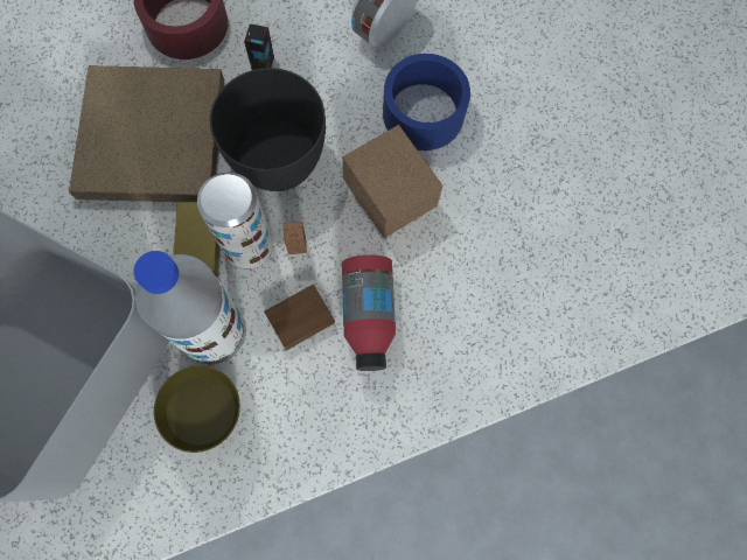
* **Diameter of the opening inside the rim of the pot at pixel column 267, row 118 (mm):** 111
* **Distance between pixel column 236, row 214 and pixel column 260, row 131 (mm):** 201
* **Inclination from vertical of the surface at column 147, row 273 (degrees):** 90
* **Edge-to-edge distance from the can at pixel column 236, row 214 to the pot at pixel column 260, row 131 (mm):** 26
